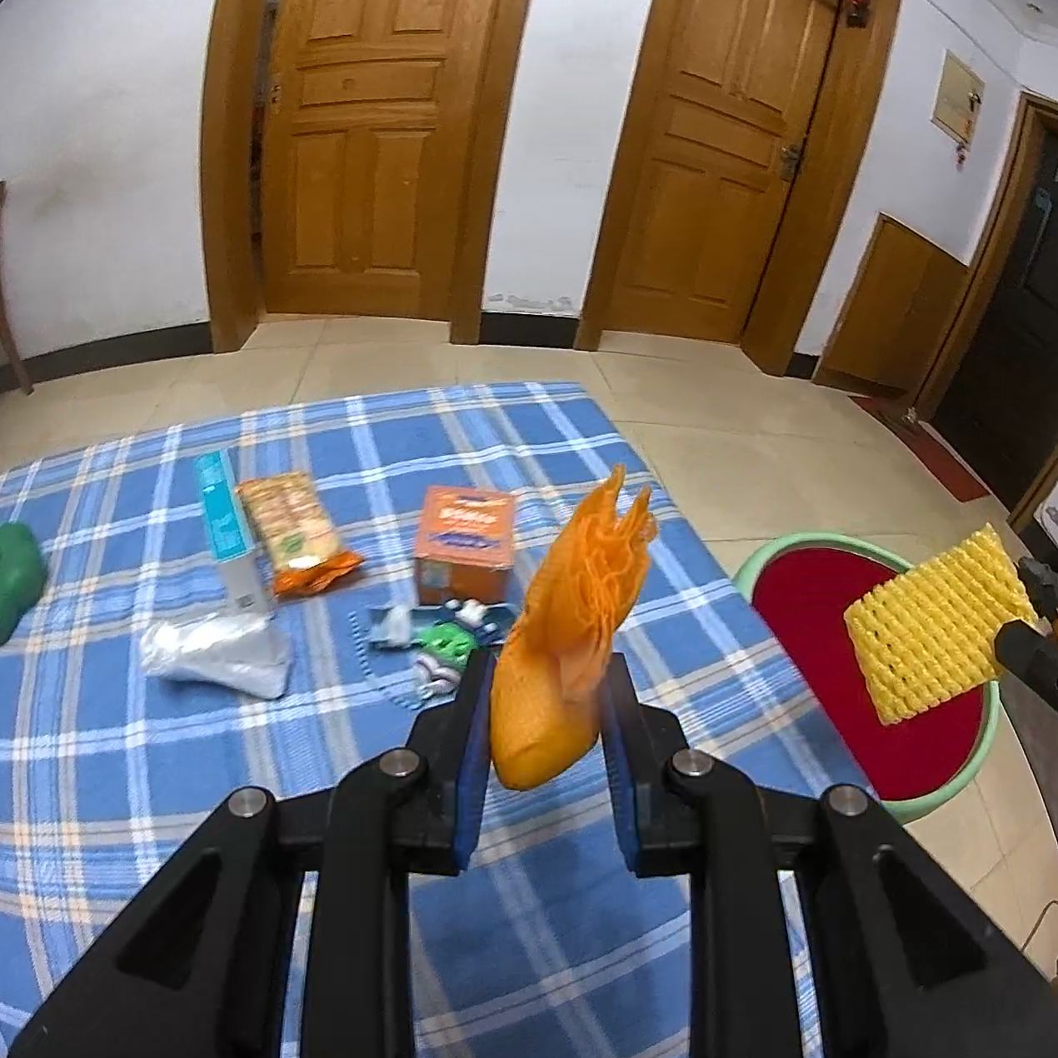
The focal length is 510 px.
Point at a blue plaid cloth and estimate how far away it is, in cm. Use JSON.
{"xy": [534, 966], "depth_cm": 14.1}
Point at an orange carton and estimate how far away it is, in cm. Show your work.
Position in the image: (465, 537)
Opposite edges: (461, 599), (466, 488)
Apparent size = sqrt((466 - 461)^2 + (599 - 488)^2) = 111 px
True size ≈ 5.5 cm
Depth = focal length * true size / apparent size = 510 * 5.5 / 111 = 25.3 cm
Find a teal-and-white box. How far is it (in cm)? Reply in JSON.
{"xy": [224, 519], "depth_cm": 20.7}
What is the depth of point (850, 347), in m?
2.003
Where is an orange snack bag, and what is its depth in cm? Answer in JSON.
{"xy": [585, 586], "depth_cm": 10.2}
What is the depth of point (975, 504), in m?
1.690
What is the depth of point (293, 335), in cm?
163.3
